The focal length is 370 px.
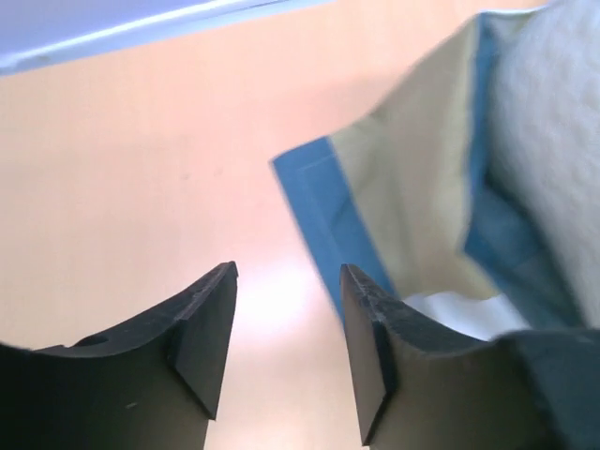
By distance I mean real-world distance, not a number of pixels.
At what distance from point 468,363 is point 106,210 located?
0.38m

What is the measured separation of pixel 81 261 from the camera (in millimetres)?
350

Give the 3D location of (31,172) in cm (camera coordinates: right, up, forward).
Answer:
(-28.2, 5.9, 37.5)

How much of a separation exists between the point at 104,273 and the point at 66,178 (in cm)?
11.1

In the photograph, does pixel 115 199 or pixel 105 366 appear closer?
pixel 105 366

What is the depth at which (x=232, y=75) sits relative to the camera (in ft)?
1.22

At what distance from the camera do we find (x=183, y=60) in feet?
1.26

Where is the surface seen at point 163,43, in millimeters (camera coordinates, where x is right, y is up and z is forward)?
(-150, 199, 390)

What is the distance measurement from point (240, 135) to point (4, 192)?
25.5cm

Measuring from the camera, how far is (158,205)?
0.35 meters

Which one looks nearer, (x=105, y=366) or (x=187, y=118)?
(x=105, y=366)

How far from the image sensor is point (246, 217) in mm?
340

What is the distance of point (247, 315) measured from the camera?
0.32 m

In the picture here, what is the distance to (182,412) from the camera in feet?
0.27

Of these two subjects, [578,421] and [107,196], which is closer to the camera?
[578,421]

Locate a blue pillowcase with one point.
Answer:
[328, 211]

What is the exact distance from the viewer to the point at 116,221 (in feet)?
1.16

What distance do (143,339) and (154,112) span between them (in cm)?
35.6
